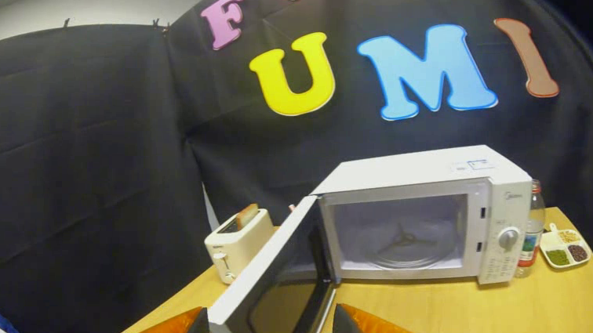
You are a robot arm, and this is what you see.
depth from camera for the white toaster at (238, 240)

58.7 centimeters

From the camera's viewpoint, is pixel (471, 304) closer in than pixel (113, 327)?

Yes

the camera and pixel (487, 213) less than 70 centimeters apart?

Yes

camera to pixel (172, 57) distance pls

112.5 centimeters

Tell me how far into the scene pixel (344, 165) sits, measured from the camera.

70.2 centimeters

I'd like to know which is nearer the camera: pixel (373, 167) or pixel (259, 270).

Pixel (259, 270)

